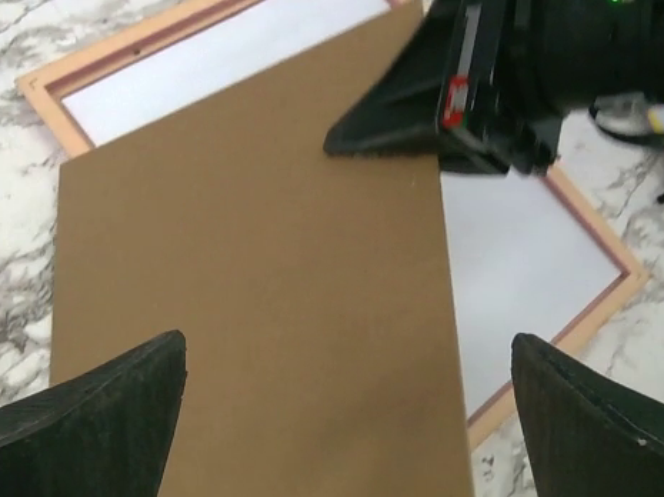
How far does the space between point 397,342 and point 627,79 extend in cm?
13.4

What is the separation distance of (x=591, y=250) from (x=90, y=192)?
0.421 metres

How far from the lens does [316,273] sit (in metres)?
0.272

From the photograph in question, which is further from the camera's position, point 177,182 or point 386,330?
point 177,182

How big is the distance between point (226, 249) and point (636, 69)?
21.2 centimetres

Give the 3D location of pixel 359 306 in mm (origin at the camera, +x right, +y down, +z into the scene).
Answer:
(13, 26, 253)

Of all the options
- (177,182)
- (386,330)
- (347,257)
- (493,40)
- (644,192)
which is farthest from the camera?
(644,192)

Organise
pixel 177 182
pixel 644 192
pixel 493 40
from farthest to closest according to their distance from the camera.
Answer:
pixel 644 192
pixel 177 182
pixel 493 40

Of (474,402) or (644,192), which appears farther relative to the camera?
(644,192)

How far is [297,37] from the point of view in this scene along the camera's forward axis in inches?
20.65

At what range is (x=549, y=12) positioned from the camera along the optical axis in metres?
0.203

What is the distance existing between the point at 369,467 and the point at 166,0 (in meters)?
0.455

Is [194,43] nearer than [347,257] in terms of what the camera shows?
No

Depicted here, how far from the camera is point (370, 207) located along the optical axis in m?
0.264

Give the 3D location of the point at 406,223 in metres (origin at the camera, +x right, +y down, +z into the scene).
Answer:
(0.034, -0.011, 0.251)

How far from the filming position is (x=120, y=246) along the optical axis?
1.201 feet

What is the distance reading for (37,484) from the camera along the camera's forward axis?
8.5 centimetres

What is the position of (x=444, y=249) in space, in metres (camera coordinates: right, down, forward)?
(0.048, 0.000, 0.236)

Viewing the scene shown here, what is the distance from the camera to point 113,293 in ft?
1.171

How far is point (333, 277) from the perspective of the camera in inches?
10.43

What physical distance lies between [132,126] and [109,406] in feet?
1.330

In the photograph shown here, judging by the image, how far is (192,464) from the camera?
278 millimetres

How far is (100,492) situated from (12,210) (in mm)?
394
